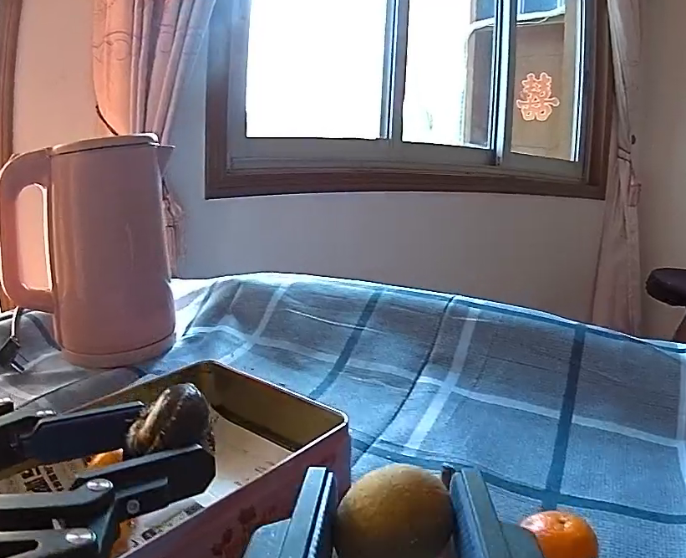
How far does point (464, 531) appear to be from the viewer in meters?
0.090

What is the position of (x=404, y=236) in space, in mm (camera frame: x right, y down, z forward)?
(193, -136, 1612)

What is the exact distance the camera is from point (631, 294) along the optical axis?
7.115 ft

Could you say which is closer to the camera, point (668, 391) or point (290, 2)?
point (668, 391)

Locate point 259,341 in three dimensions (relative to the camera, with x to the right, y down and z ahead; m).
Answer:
(-0.085, 0.062, 0.513)

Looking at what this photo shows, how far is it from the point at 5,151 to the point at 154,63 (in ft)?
1.277

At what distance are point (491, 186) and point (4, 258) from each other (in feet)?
5.321

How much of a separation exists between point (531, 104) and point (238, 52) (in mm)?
1337

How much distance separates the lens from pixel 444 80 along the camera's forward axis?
1.713 meters

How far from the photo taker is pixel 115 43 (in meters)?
0.974

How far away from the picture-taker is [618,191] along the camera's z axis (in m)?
2.137

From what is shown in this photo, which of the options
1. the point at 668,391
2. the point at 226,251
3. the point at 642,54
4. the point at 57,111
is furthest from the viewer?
the point at 642,54

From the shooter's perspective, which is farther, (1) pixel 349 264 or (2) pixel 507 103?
(2) pixel 507 103

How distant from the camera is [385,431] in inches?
14.58

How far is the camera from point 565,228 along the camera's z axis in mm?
2074

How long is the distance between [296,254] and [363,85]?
0.588 metres

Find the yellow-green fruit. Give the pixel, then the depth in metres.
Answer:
(393, 519), 0.098 metres

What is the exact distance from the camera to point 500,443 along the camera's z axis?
34.9 centimetres
